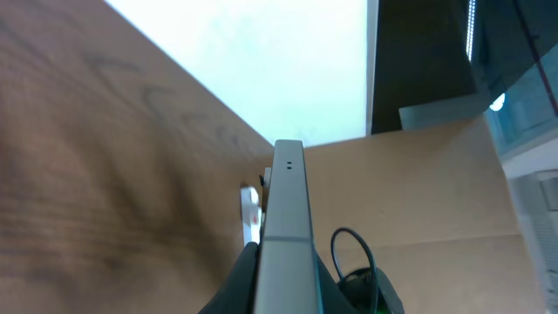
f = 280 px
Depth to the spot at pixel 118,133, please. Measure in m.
It's 0.373 meters away.
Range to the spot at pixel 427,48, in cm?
69.6 centimeters, roughly.
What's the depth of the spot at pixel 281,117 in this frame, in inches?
It's roughly 33.8 inches from the lens.
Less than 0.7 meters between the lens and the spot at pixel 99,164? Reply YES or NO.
YES.
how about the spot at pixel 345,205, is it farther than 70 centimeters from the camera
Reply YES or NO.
YES.
